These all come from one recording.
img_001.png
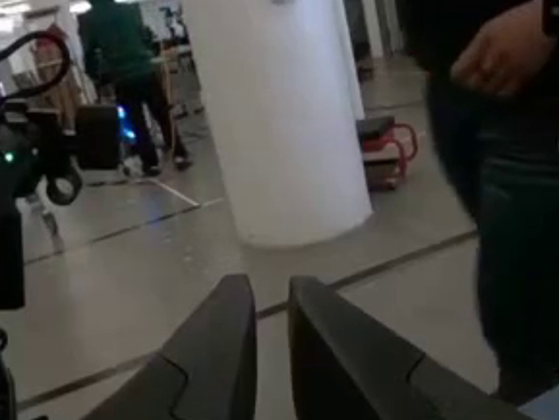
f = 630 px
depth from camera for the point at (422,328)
2.0 meters
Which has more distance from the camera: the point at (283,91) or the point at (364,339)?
The point at (283,91)
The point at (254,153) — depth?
2.5 meters
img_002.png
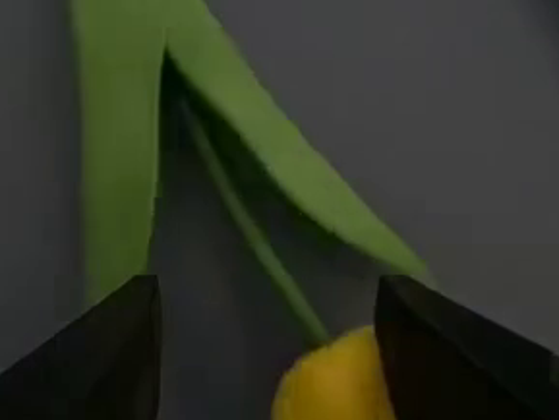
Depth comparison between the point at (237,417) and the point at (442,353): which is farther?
The point at (237,417)
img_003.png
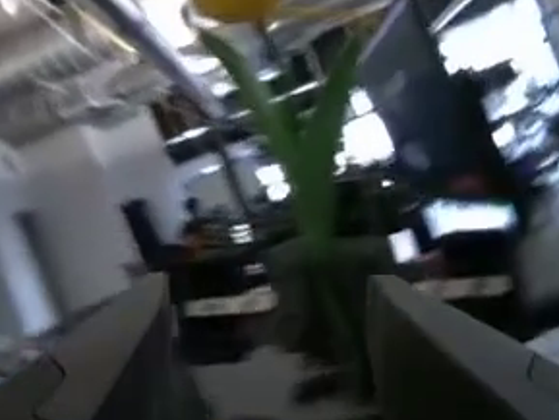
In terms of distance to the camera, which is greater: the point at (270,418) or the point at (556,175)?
The point at (556,175)
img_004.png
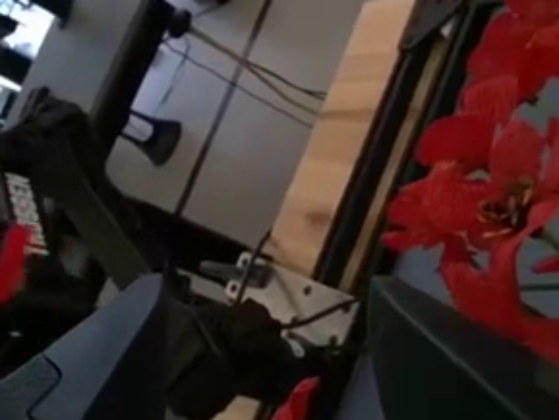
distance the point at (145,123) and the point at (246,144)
0.9 meters
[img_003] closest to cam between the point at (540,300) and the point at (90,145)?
The point at (540,300)
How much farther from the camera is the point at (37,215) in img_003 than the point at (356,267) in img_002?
4.9 meters
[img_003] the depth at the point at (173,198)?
5.1 meters
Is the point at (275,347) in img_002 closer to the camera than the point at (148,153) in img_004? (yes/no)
Yes
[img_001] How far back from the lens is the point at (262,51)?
2.3 meters
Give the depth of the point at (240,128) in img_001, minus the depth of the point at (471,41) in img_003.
-2.4 meters
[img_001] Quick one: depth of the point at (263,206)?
2.6 meters
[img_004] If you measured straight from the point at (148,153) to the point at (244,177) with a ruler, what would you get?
0.9 meters
